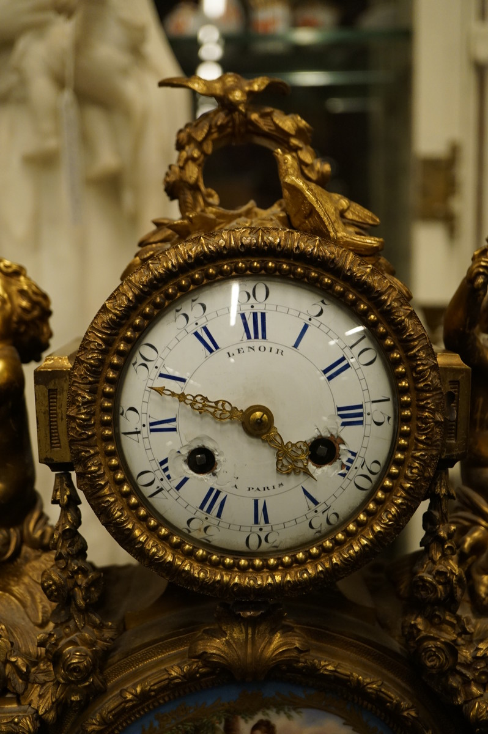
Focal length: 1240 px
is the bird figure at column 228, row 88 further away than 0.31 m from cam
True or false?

True.

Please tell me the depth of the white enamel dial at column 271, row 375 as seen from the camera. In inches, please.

Roughly 17.3 in.

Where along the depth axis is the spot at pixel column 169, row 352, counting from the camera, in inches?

Close to 17.4 in.

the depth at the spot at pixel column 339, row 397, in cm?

Depth: 44.2 cm.

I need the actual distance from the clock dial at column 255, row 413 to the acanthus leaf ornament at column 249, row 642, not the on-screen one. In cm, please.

~8.5 cm

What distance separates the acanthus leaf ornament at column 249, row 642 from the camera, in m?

Close to 0.452 m.

